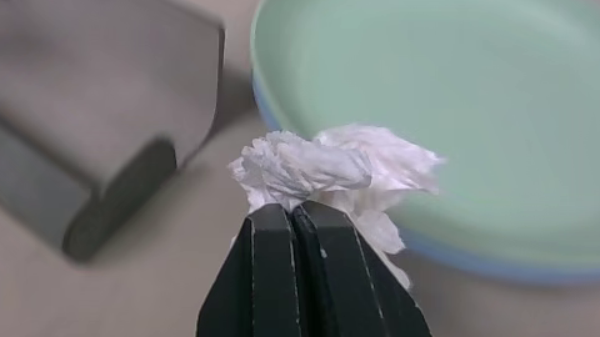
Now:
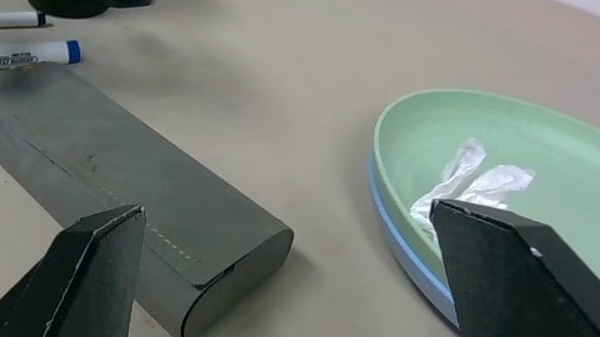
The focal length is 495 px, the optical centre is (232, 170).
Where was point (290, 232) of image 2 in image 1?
[167, 141]
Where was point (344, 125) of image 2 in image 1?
[245, 6]
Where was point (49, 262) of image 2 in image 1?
on the gripper
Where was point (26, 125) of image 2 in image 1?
out of view
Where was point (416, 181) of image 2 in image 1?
[313, 58]
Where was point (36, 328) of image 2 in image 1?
on the gripper
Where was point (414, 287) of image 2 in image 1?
hidden
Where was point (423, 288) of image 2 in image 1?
hidden
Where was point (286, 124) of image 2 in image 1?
hidden
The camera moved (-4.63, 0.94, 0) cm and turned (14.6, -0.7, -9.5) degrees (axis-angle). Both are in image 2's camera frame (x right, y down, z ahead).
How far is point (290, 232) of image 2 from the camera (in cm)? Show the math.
Same point in image 1: (167, 141)
Lens distortion: small
Corrected for the turn = (167, 141) rotated by (-14.6, 0.7, 9.5) degrees = (167, 258)
Shift in x = 167 - 290 = -123 px
Pixels from centre = 167 - 232 = -65 px
Depth = (focal length × move right - pixels from centre × move ahead) / shift = (495 × (-4.63) - (-65) × 0) / (-123) = (-2291.85 - 0) / (-123) = -2291.85 / (-123) = 18.6 cm
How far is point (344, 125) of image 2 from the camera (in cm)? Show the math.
Same point in image 1: (245, 6)
Lens distortion: small
Corrected for the turn = (245, 6) rotated by (-14.6, 0.7, 9.5) degrees = (266, 142)
Shift in x = 266 - 344 = -78 px
Pixels from centre = 266 - 232 = 34 px
Depth = (focal length × move right - pixels from centre × move ahead) / shift = (495 × (-4.63) - 34 × 0) / (-78) = (-2291.85 - 0) / (-78) = -2291.85 / (-78) = 29.4 cm
